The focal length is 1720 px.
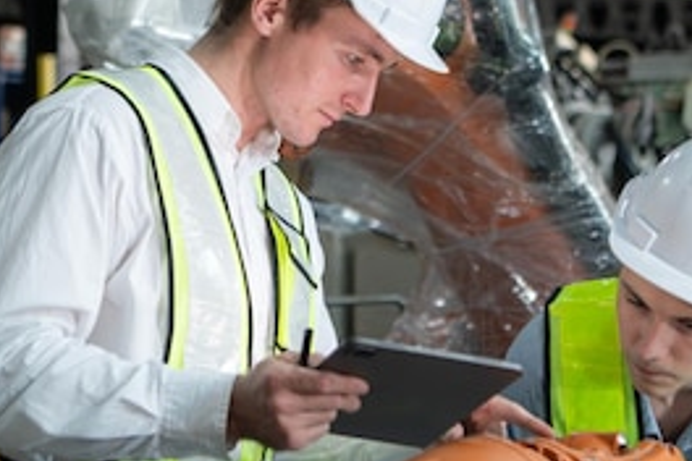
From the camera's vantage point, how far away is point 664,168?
270 cm

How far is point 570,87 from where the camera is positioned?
33.2ft

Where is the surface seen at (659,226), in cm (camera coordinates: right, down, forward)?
(47, -1, 263)

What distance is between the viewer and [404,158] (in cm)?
421

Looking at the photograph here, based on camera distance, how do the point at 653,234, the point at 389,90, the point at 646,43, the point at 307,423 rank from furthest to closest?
the point at 646,43 > the point at 389,90 > the point at 653,234 > the point at 307,423

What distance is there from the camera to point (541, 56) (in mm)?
4105

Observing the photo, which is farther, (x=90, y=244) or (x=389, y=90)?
(x=389, y=90)

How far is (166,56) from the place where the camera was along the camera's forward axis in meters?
2.35

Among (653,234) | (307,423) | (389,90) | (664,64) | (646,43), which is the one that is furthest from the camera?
(646,43)

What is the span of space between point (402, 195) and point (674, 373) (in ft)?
6.06

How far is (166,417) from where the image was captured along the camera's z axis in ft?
6.56

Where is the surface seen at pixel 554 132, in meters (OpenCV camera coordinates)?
(0.50, -0.24, 4.18)

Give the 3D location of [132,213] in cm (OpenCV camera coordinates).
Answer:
(-27, -2, 215)

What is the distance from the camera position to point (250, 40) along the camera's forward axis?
2347 millimetres

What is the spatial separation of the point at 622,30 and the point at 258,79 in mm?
15124

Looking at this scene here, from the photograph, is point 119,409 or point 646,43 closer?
point 119,409

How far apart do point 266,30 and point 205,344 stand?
17.2 inches

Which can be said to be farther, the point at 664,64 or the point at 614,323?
the point at 664,64

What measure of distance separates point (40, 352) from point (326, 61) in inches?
23.8

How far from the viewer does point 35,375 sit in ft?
6.49

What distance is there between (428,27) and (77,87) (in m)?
0.51

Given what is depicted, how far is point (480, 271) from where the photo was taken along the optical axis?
4425mm

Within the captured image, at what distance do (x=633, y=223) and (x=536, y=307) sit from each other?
5.65ft
